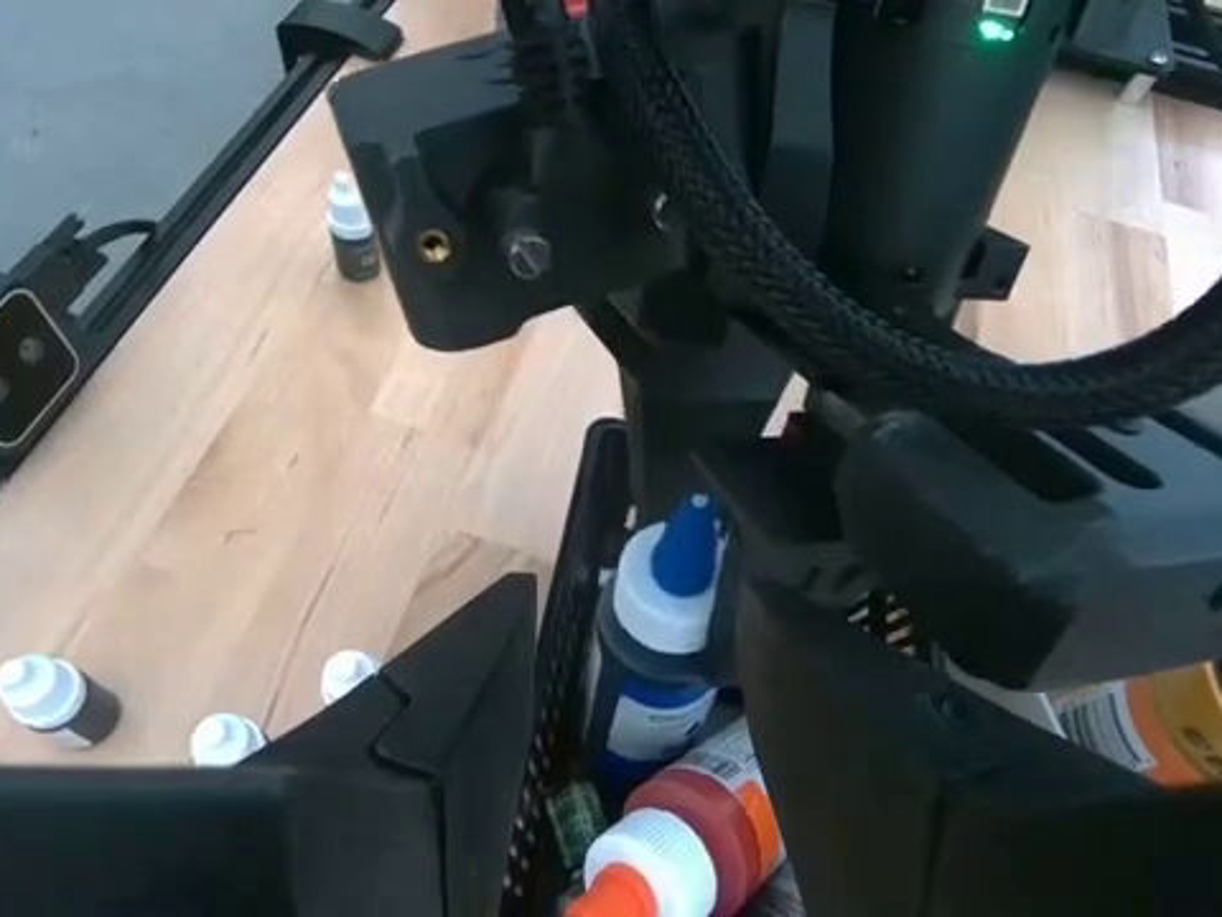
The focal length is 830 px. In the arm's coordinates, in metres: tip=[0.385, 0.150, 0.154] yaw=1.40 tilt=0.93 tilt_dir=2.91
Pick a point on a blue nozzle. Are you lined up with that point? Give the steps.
Blue nozzle: pixel (688, 546)
Going straight down, the gripper lands at: (567, 804)
Error right in the picture ~ 0.017 m
Error up in the picture ~ 0.034 m
Picture right, in the arm's axes = (cos(yaw), sin(yaw)) = (cos(1.40), sin(1.40)) = (0.170, 0.985)
Picture up, in the arm's axes = (-sin(yaw), cos(yaw)) = (-0.985, 0.170)
Move = error right * picture right + error up * picture up = 0.017 * (0.170, 0.985) + 0.034 * (-0.985, 0.170) = (-0.031, 0.023) m
Target = tip + move = (0.385, 0.150) + (-0.031, 0.023) = (0.354, 0.173) m
Length of the move = sqrt((-0.031)**2 + 0.023**2) = 0.039 m
Lined up (within 0.02 m)? 0.039 >= 0.02, so no
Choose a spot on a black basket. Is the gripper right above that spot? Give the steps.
Black basket: pixel (602, 497)
Going straight down, the gripper lands at: (567, 804)
Error right in the picture ~ 0.009 m
Error up in the picture ~ 0.086 m
Picture right, in the arm's axes = (cos(yaw), sin(yaw)) = (cos(1.40), sin(1.40)) = (0.170, 0.985)
Picture up, in the arm's axes = (-sin(yaw), cos(yaw)) = (-0.985, 0.170)
Move = error right * picture right + error up * picture up = 0.009 * (0.170, 0.985) + 0.086 * (-0.985, 0.170) = (-0.083, 0.023) m
Target = tip + move = (0.385, 0.150) + (-0.083, 0.023) = (0.302, 0.173) m
Length of the move = sqrt((-0.083)**2 + 0.023**2) = 0.086 m
Lined up (within 0.02 m)? 0.086 >= 0.02, so no
